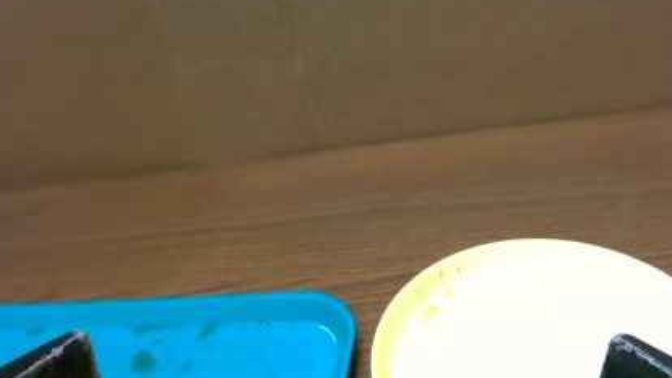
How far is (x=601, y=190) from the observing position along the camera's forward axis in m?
0.45

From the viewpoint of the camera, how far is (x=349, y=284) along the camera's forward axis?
0.41 metres

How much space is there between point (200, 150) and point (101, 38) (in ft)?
0.58

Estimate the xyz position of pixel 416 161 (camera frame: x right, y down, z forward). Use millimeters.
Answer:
(88, -30, 573)

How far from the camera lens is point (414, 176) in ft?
1.78

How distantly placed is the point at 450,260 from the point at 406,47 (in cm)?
29.5

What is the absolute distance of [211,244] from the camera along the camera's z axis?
0.51 m

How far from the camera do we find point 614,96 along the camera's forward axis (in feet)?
1.82

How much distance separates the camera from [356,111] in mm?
620

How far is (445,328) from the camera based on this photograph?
12.94 inches

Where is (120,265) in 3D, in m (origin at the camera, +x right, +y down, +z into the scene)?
(-0.208, 0.074, 0.517)

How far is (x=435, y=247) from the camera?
431 millimetres

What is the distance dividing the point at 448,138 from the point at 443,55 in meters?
0.10

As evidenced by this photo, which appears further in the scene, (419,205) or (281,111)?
(281,111)

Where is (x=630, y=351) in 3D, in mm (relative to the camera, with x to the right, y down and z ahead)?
(48, 26, 86)

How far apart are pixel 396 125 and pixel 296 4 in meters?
0.18

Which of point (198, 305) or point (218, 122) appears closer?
point (198, 305)

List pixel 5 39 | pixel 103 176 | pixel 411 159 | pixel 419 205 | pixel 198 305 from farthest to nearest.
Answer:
pixel 103 176 > pixel 5 39 > pixel 411 159 > pixel 419 205 > pixel 198 305

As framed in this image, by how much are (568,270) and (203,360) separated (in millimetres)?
252

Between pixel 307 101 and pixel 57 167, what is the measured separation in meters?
0.39

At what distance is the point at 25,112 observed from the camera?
0.71m

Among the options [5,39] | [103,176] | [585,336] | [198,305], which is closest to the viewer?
[585,336]

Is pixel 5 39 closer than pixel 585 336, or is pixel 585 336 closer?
pixel 585 336
